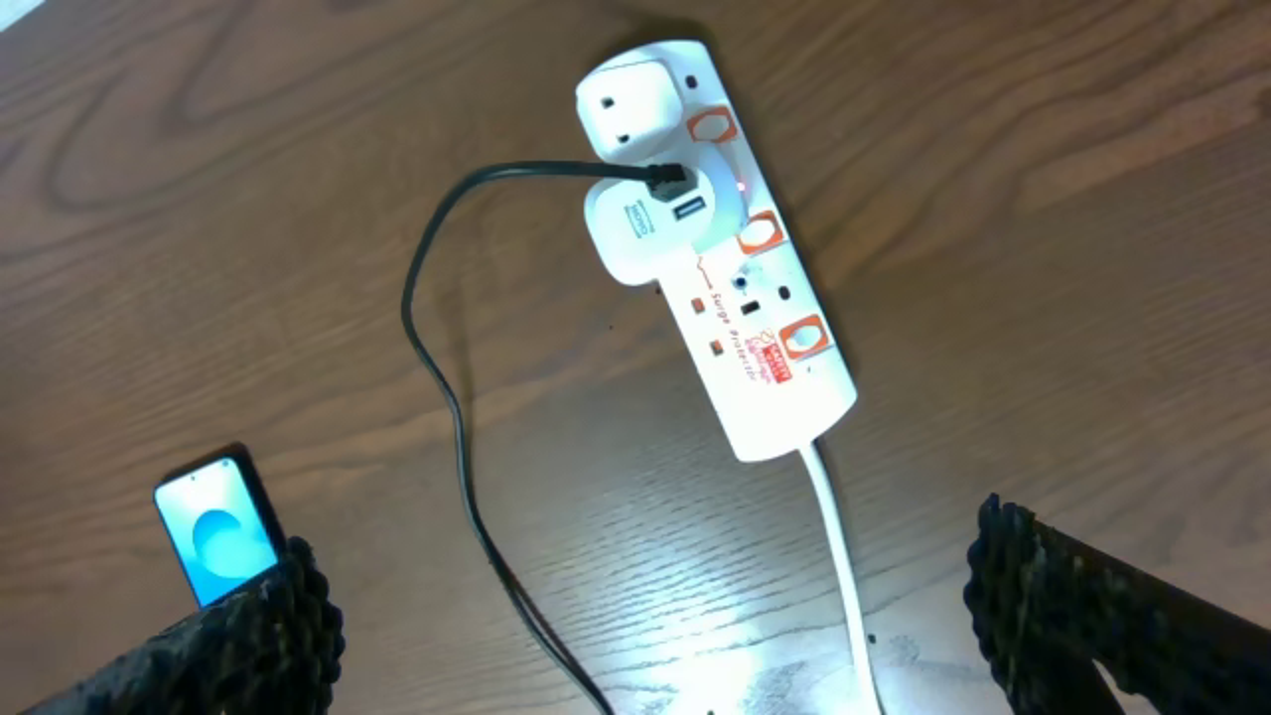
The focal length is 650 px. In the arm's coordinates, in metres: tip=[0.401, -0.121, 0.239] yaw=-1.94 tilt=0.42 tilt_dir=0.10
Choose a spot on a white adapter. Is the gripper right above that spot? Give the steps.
White adapter: pixel (700, 239)
Going straight down, the gripper lands at: (722, 402)
Error right in the picture ≈ -0.009 m
Error up in the picture ≈ 0.075 m
Picture right, in the arm's axes = (cos(yaw), sin(yaw)) = (cos(-1.94), sin(-1.94)) = (-0.361, -0.933)
Picture up, in the arm's axes = (-sin(yaw), cos(yaw)) = (0.933, -0.361)
Move = error right × picture right + error up × picture up = -0.009 × (-0.361, -0.933) + 0.075 × (0.933, -0.361) = (0.073, -0.019) m
Target = tip + move = (0.401, -0.121) + (0.073, -0.019) = (0.474, -0.140) m
Length of the move = √(0.073² + (-0.019)²) = 0.075 m
Lined up (within 0.02 m)? 0.075 ≥ 0.02, so no
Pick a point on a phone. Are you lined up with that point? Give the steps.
Phone: pixel (213, 507)
Going straight down, the gripper lands at: (722, 402)
Error right in the picture ≈ -0.318 m
Error up in the picture ≈ -0.081 m
Picture right, in the arm's axes = (cos(yaw), sin(yaw)) = (cos(-1.94), sin(-1.94)) = (-0.361, -0.933)
Picture up, in the arm's axes = (-sin(yaw), cos(yaw)) = (0.933, -0.361)
Move = error right × picture right + error up × picture up = -0.318 × (-0.361, -0.933) + (-0.081) × (0.933, -0.361) = (0.039, 0.326) m
Target = tip + move = (0.401, -0.121) + (0.039, 0.326) = (0.440, 0.205) m
Length of the move = √(0.039² + 0.326²) = 0.328 m
Lined up (within 0.02 m)? 0.328 ≥ 0.02, so no
